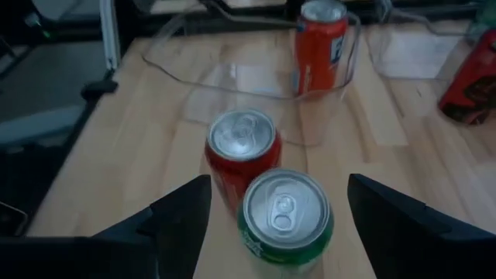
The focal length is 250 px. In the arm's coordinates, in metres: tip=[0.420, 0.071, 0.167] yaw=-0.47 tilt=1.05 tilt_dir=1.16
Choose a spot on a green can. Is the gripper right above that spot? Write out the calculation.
Green can: at (285, 213)
Going straight down, the gripper lands at: (277, 231)
Offset right in the image ≈ 0.006 m
Offset up in the image ≈ 0.010 m
Image right, in the arm's axes = (cos(yaw), sin(yaw)) = (cos(-0.47), sin(-0.47)) = (0.892, -0.453)
Image up, in the arm's axes = (-sin(yaw), cos(yaw)) = (0.453, 0.892)
Move = offset right * image right + offset up * image up = 0.006 * (0.892, -0.453) + 0.010 * (0.453, 0.892) = (0.010, 0.006) m
New position = tip + move = (0.420, 0.071) + (0.010, 0.006) = (0.430, 0.077) m
Length of the move = sqrt(0.010^2 + 0.006^2) = 0.012 m
Lined up (within 0.02 m)? 0.012 < 0.02, so yes
